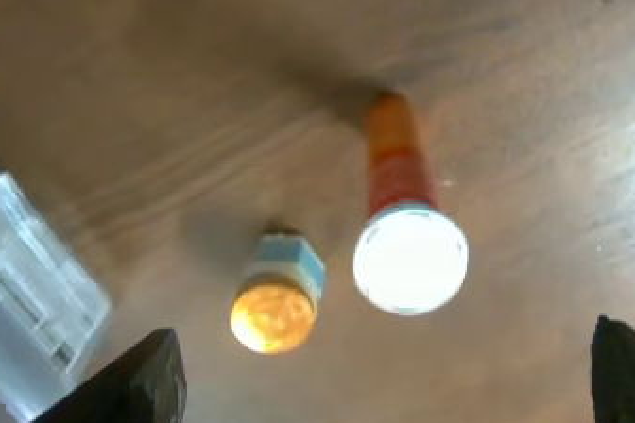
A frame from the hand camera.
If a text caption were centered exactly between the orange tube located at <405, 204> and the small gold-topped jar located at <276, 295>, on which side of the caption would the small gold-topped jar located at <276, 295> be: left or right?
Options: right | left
left
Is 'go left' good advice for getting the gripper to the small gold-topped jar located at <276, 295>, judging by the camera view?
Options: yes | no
yes
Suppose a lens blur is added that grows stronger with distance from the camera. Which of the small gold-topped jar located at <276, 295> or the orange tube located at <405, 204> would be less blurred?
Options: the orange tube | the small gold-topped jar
the orange tube
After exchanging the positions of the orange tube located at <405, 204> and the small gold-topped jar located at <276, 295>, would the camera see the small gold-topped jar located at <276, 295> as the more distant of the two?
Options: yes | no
no
